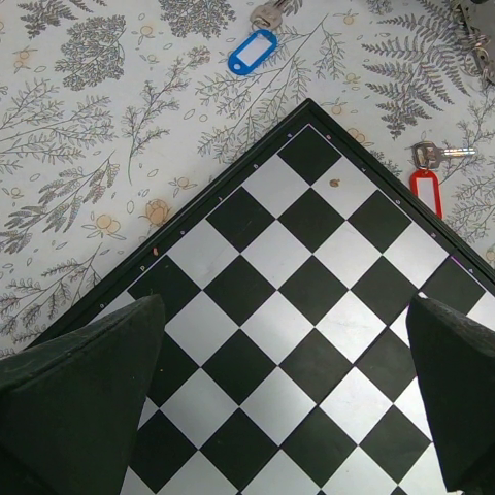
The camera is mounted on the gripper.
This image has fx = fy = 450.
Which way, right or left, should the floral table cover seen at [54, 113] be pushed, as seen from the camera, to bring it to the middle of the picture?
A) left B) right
B
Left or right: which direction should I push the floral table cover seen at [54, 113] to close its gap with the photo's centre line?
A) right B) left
A
